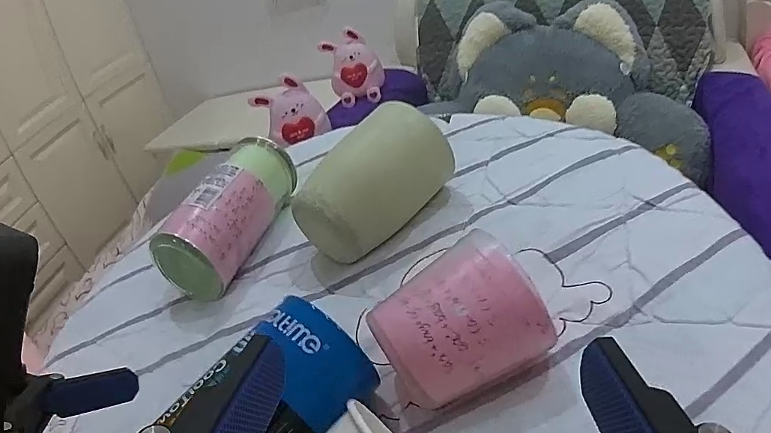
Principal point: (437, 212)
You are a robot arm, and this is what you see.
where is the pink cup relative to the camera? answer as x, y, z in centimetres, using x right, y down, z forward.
(1.5, 3.9, 18.2)

